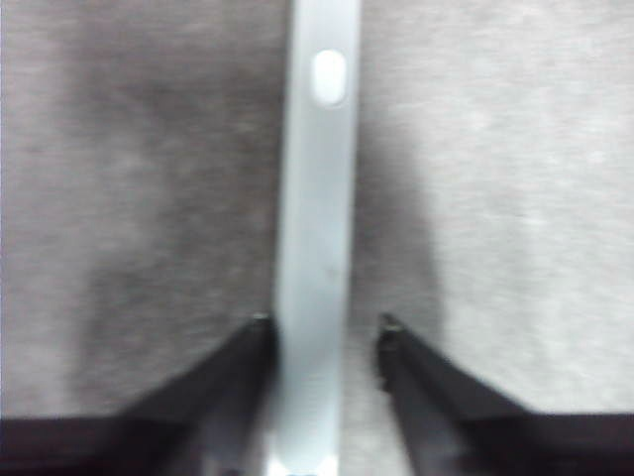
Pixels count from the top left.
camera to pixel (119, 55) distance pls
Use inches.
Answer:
5
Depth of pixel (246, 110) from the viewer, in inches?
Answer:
6
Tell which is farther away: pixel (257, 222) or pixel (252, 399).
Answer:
pixel (257, 222)
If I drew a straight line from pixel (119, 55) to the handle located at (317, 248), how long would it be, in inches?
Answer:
3
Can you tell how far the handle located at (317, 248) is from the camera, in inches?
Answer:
5
